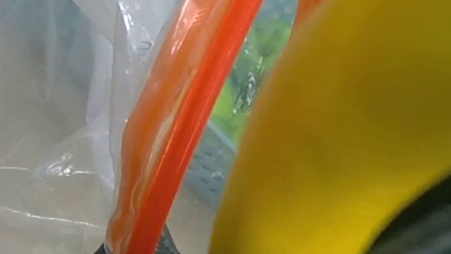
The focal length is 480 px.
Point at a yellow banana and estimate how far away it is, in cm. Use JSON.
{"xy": [419, 73], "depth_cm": 7.4}
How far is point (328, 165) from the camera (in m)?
0.089
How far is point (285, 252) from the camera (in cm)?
10.1
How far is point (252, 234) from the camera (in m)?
0.102
